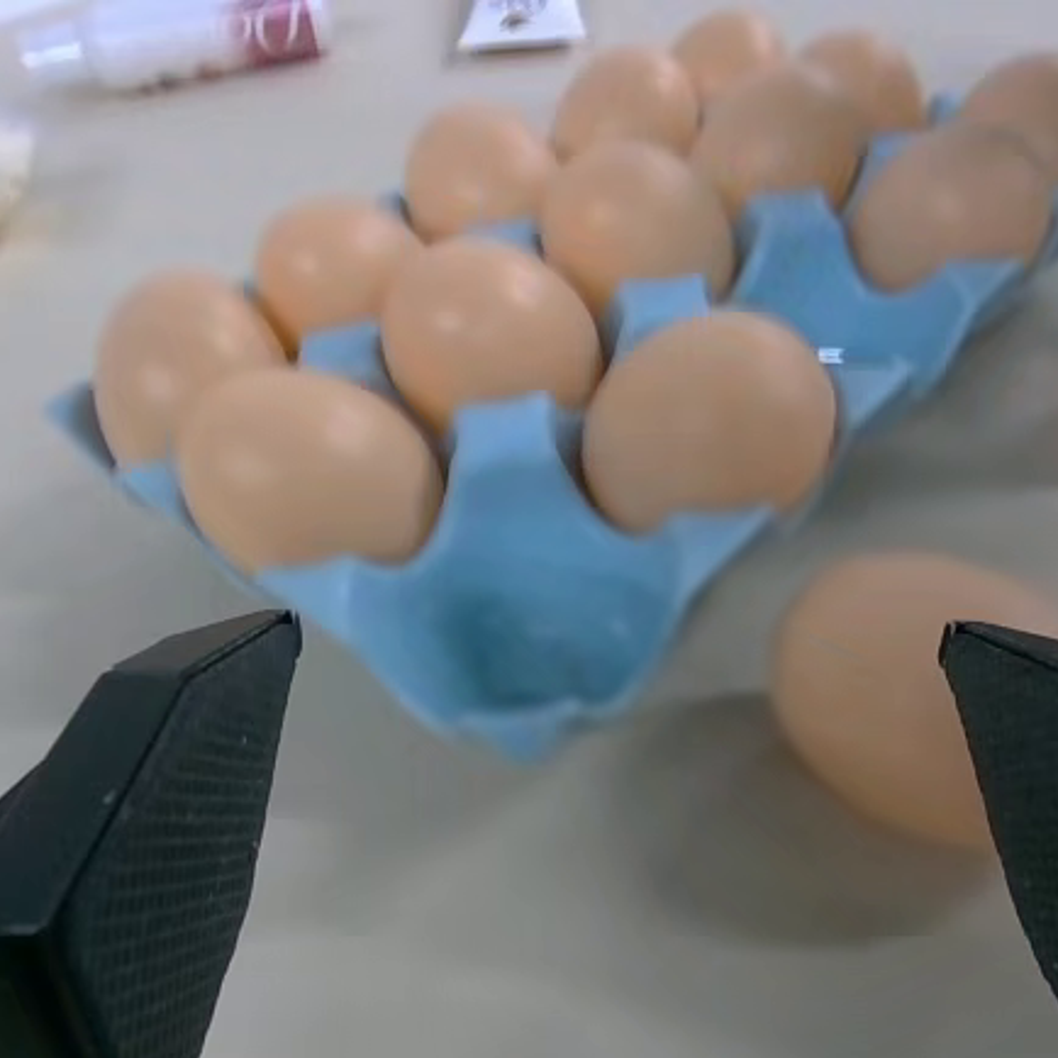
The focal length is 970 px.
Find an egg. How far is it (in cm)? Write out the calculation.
Position in the image: (715, 420)
Edge pixels: (584, 438), (834, 395)
Size in pixels = √((834 − 584)² + (438 − 395)²) = 254 px
Physical size ≈ 4.1 cm
Depth = focal length × physical size / size in pixels = 970 × 4.1 / 254 = 15.7 cm
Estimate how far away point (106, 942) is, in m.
0.061
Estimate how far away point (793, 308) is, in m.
0.204
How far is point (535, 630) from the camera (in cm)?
15.8
